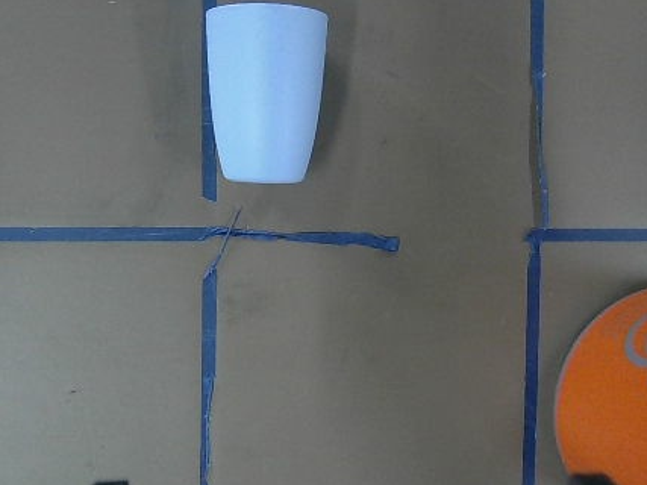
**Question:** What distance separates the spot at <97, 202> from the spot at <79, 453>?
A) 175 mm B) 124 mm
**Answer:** A)

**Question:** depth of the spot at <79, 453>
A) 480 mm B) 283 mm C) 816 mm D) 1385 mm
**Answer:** A)

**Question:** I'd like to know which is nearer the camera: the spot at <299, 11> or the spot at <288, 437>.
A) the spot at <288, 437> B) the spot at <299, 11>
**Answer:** B)

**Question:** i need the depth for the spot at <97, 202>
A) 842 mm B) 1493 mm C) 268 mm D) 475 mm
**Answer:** D)

